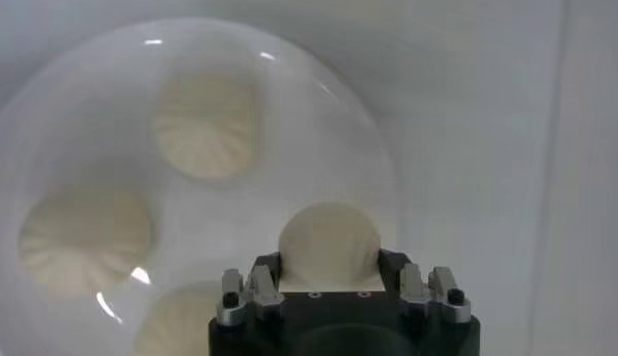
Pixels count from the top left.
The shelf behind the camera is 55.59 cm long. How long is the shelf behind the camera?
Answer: The shelf is 55.59 cm long.
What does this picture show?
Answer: A black gripper is at a pale, rounded bun on the edge of a white plate, with more buns on the plate, all on a light surface.
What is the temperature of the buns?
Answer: I can't tell the temperature of the buns from a photo.
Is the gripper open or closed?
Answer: The gripper is partly open, with a pale bun between its fingers.
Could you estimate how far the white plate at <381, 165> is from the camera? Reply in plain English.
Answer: The white plate at <381, 165> is at a depth of 294 millimetres.
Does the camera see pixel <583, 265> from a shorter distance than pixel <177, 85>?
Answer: nope
